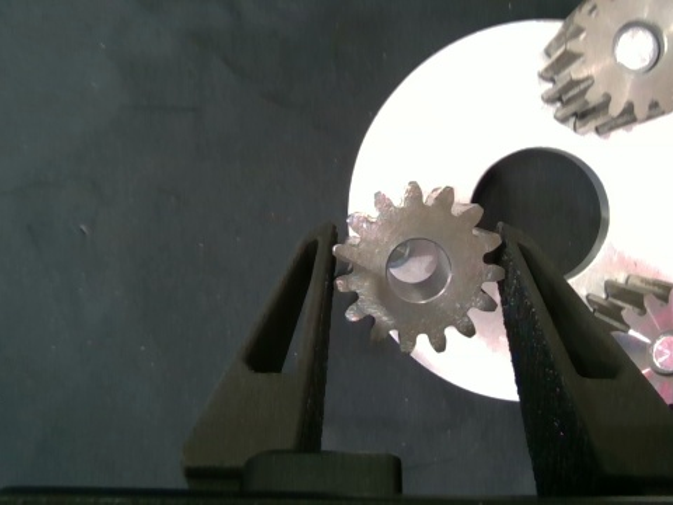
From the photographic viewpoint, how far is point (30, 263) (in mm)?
194

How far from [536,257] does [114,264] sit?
0.162 meters

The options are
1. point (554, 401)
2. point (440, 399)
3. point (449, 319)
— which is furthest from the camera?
point (440, 399)

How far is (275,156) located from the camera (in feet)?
0.590

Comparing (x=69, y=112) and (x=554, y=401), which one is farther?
(x=69, y=112)

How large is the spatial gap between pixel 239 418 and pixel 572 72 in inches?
5.08

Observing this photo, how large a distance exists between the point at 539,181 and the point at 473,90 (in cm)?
4.3

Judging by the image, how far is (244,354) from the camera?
8.1 centimetres

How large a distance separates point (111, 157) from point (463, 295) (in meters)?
0.151

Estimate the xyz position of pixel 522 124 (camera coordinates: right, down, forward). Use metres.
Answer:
(0.069, -0.048, 0.163)

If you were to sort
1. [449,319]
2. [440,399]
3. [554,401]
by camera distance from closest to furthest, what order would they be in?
1. [554,401]
2. [449,319]
3. [440,399]

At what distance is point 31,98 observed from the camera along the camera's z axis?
188 millimetres

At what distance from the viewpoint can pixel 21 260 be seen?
19.5 cm

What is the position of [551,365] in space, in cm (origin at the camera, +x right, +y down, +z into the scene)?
(3.9, 2.0, 7.9)

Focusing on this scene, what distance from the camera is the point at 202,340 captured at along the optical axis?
190mm

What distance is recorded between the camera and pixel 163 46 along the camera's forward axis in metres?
0.181

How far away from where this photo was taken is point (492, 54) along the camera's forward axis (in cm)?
16.3

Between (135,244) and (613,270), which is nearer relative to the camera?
(613,270)

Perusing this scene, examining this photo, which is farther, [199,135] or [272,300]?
[199,135]

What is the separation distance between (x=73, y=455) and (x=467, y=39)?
0.231m

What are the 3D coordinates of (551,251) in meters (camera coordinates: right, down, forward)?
(0.084, 0.000, 0.170)

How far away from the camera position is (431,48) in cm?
17.1

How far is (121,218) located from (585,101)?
173 millimetres
